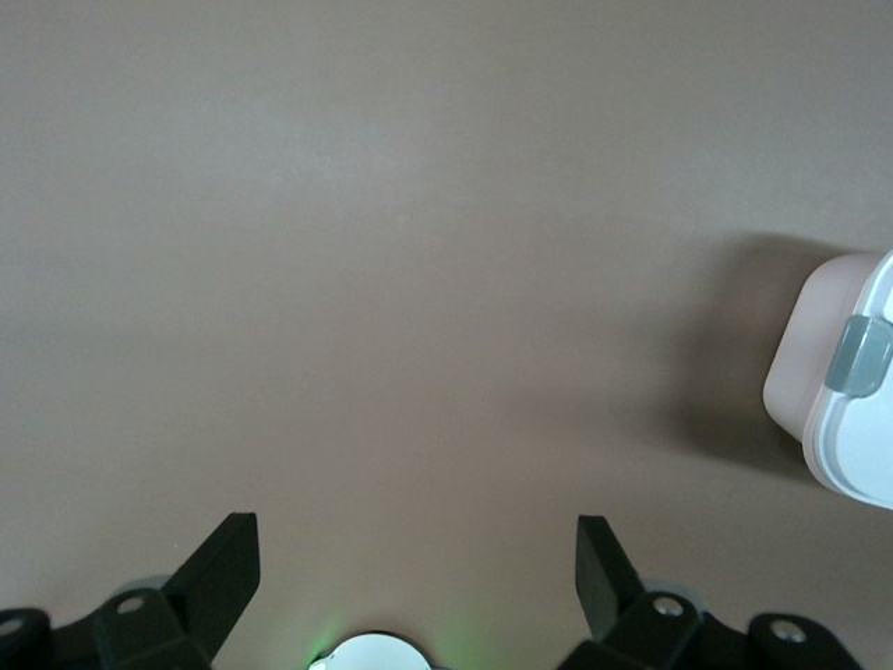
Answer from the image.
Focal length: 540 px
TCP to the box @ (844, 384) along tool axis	27.9 cm
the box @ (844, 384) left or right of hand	right
